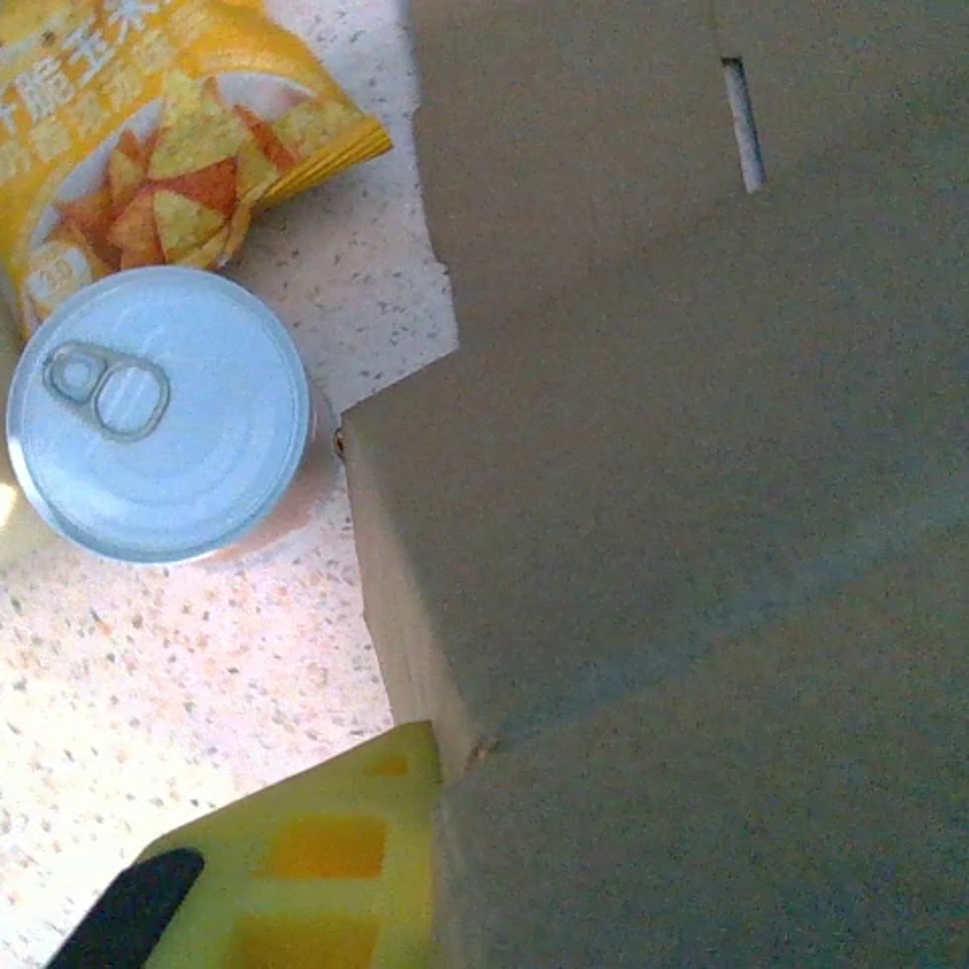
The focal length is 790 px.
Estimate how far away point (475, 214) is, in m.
0.264
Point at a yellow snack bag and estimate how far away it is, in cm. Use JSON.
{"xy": [118, 132], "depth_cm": 23.7}
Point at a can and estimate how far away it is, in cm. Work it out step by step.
Position in the image: (168, 422)
Edges: (29, 496), (295, 352)
Size in pixels = sqrt((295 - 29)^2 + (496 - 352)^2) = 302 px
Physical size: about 7.4 cm
Distance = focal length * physical size / size in pixels = 790 * 7.4 / 302 = 19.4 cm
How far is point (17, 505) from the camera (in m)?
0.217
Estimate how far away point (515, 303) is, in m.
0.259
